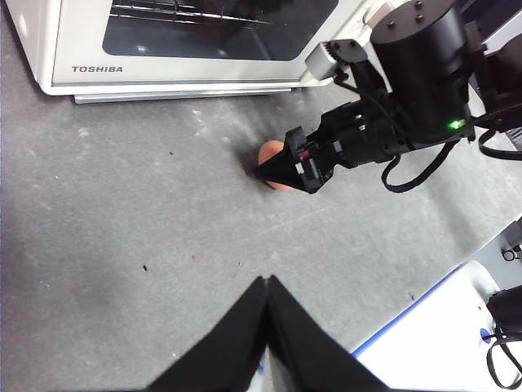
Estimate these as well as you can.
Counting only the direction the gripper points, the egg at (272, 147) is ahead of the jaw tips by twelve inches.
